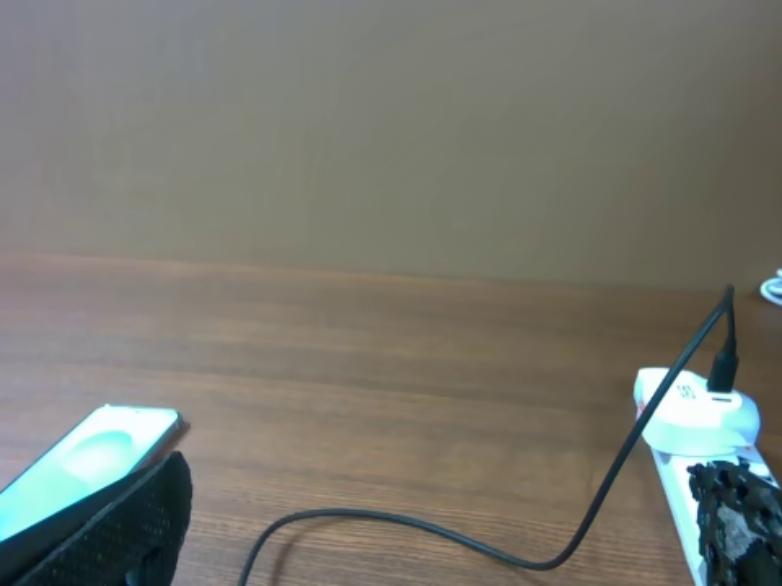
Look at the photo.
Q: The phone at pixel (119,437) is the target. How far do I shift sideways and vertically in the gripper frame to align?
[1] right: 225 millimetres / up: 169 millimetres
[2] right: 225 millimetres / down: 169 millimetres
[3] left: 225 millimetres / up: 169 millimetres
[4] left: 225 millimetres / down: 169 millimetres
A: [4]
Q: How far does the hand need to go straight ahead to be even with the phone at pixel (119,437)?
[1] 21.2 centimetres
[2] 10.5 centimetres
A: [1]
